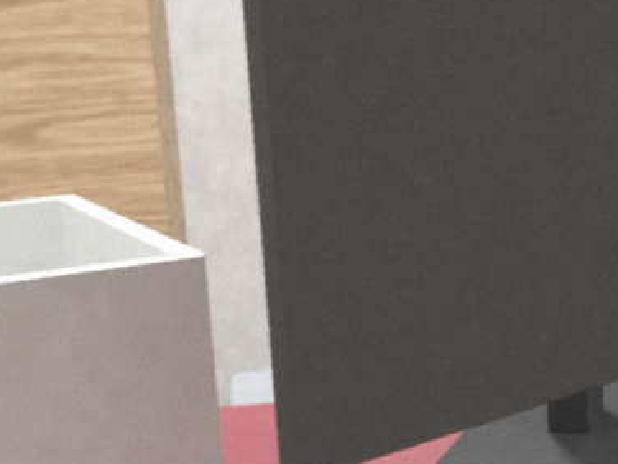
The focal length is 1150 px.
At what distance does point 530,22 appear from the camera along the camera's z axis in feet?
1.081

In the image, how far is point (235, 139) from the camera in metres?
2.880

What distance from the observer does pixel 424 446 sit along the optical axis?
731 millimetres

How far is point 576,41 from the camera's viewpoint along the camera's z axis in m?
0.341

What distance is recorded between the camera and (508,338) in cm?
33.6

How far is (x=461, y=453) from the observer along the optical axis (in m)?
0.685

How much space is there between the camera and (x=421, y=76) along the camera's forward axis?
1.013ft
